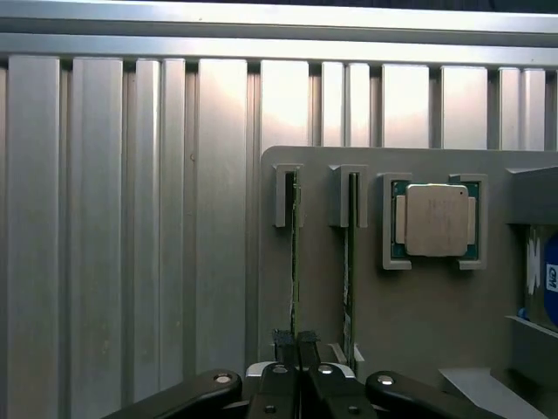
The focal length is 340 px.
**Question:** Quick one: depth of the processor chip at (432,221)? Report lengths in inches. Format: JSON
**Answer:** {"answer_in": 8.0}

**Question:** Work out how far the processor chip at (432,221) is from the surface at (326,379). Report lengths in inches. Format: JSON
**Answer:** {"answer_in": 5.5}

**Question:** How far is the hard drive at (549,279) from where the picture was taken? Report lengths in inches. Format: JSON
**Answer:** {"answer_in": 7.7}

